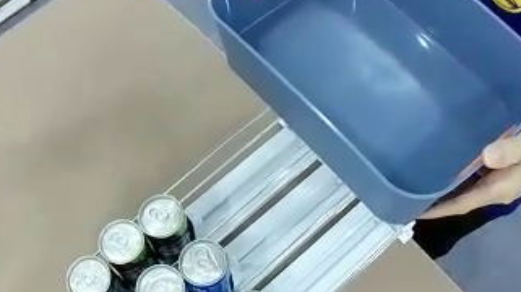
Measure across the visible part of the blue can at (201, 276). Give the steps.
Real size ≈ 4.9 cm
Endpoints: (185, 283), (229, 266)
Size in the image = √((229 − 185)² + (283 − 266)²) = 47 px
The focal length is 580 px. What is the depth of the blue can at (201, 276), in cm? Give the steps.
Distance from the camera = focal length × real size / size in the image = 580 × 4.9 / 47 = 60.5 cm
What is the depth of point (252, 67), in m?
0.51
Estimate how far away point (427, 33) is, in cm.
55.2
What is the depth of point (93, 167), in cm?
81.3
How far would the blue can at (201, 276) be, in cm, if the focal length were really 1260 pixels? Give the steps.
Distance from the camera = focal length × real size / size in the image = 1260 × 4.9 / 47 = 131.4 cm
